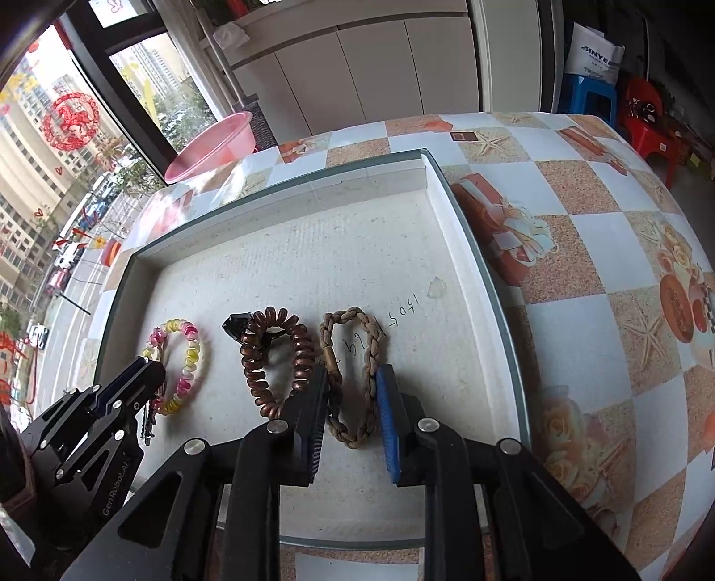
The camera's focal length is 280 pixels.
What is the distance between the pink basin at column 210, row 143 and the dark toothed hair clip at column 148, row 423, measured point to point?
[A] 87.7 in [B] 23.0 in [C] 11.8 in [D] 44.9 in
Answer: D
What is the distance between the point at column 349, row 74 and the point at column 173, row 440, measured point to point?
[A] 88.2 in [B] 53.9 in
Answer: B
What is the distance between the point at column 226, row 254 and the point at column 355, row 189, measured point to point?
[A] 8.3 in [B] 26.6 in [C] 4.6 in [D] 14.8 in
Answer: C
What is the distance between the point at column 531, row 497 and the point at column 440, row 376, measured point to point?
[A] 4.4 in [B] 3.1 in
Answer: B
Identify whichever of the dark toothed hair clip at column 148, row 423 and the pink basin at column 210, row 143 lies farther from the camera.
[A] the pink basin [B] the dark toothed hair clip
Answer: A
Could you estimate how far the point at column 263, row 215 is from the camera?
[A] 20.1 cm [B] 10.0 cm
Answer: A
